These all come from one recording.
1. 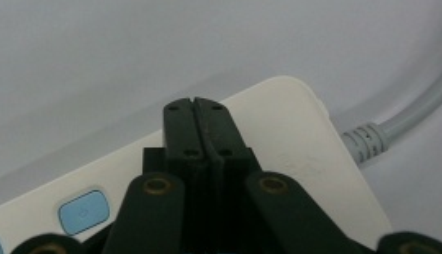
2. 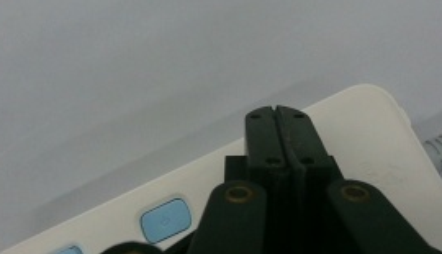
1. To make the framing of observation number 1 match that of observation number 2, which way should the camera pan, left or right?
left
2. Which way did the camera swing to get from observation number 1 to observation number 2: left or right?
left
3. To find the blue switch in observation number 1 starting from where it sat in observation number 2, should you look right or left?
left
